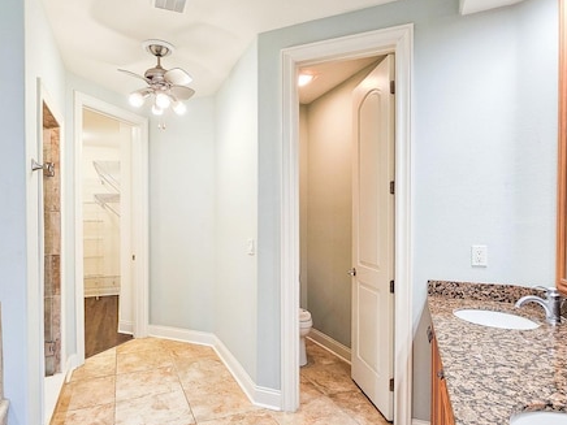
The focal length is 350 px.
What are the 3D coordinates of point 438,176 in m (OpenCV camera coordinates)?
(0.85, -0.19, 2.00)

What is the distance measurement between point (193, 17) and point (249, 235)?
146 cm

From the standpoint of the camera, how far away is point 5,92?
1563 mm

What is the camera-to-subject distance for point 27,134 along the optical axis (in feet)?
5.38

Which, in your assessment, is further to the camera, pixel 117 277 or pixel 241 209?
pixel 117 277

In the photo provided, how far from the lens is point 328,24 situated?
2.27 metres

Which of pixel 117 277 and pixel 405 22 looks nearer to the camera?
pixel 405 22

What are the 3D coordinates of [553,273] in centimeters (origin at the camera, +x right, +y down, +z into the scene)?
(129, 31, 174)

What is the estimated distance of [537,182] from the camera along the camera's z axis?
5.97 feet

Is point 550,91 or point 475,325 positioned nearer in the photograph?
point 475,325

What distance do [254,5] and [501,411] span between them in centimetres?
223

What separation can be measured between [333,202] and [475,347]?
7.70 feet

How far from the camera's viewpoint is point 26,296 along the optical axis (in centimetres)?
154

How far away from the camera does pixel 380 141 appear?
232 centimetres

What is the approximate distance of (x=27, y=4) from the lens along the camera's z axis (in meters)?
1.69

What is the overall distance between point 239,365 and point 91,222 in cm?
468

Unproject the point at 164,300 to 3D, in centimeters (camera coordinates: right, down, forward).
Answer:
(-130, 97, 363)

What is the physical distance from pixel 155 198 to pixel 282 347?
2.21 metres

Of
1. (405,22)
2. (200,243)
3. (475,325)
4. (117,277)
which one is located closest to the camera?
(475,325)

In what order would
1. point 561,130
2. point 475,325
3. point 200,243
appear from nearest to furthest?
point 475,325, point 561,130, point 200,243

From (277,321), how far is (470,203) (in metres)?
1.35

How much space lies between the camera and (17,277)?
5.03 feet

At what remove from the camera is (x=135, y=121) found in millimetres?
3493
